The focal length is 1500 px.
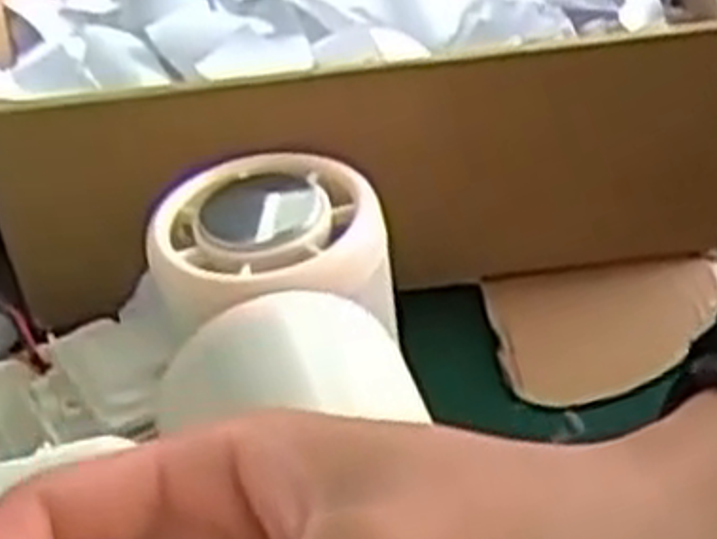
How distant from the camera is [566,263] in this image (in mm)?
412

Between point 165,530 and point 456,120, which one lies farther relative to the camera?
point 456,120

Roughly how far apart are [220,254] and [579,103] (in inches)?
3.96

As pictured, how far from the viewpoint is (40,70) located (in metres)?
0.406

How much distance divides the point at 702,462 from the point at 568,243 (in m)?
0.156

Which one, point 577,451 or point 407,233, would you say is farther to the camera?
point 407,233

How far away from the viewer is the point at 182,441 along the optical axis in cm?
25.3

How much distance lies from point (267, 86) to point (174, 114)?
0.024 m

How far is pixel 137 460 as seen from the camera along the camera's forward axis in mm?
253

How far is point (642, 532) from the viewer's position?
0.798 feet

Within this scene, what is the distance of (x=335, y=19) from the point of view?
0.400 meters

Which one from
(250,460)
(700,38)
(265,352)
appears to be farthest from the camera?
(700,38)

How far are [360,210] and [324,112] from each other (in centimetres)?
3.1

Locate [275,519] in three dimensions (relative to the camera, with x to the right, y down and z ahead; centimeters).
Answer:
(-1.3, 4.0, 24.3)

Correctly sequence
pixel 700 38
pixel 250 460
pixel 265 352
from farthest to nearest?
1. pixel 700 38
2. pixel 265 352
3. pixel 250 460

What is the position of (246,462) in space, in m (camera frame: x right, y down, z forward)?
(-0.018, 0.032, 0.248)

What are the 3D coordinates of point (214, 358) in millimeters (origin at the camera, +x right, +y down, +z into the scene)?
(-32, 20, 334)

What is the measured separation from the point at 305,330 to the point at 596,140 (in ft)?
0.328

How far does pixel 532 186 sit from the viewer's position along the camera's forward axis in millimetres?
391

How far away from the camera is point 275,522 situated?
24.4cm

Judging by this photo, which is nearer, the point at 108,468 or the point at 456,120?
the point at 108,468

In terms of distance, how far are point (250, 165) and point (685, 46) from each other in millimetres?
113

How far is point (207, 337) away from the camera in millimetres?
333
